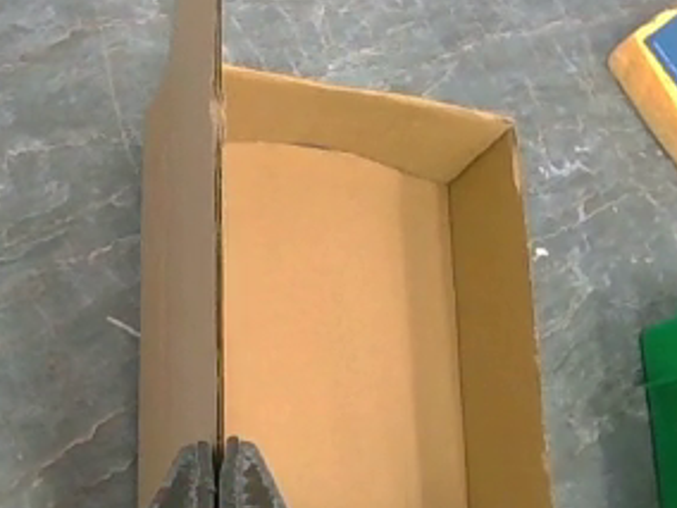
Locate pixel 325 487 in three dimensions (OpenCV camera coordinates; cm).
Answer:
(-0.7, 11.5, 45.5)

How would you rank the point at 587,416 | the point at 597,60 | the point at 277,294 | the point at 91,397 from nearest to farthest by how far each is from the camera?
1. the point at 91,397
2. the point at 277,294
3. the point at 587,416
4. the point at 597,60

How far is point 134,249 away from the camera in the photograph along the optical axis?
18.32 inches

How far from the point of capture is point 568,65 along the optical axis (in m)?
0.61

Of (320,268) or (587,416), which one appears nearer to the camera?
(320,268)

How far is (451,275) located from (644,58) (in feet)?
0.62

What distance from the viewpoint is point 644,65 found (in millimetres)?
596

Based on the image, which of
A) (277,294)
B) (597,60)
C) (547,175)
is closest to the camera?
(277,294)

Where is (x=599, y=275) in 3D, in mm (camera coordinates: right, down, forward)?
(152, 14, 572)

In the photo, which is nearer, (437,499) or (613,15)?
(437,499)

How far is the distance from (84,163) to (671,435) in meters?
0.35

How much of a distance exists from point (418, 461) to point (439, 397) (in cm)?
3.7

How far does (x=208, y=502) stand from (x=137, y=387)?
0.34 metres

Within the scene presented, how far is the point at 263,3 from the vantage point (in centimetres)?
53.6

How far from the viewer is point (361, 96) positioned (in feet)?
1.53

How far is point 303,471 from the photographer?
1.482ft

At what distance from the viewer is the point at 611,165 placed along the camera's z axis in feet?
1.97

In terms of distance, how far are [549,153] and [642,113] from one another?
7.5cm

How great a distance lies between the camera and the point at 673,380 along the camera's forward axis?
1.747 ft

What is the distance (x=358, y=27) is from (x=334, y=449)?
0.25 m

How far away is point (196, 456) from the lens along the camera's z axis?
13.1 centimetres

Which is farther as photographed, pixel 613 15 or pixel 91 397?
pixel 613 15

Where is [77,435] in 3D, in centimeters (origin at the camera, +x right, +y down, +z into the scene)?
(-12.4, 8.6, 42.8)
